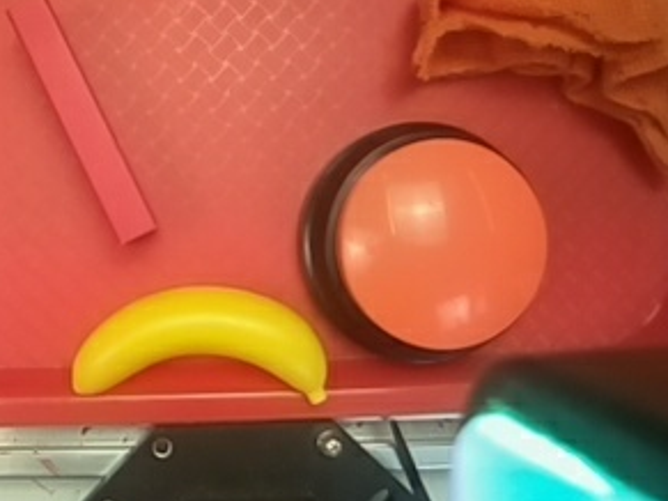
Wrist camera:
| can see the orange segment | N |
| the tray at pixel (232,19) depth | 0.306 m |
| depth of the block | 0.273 m |
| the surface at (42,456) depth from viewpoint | 0.305 m |
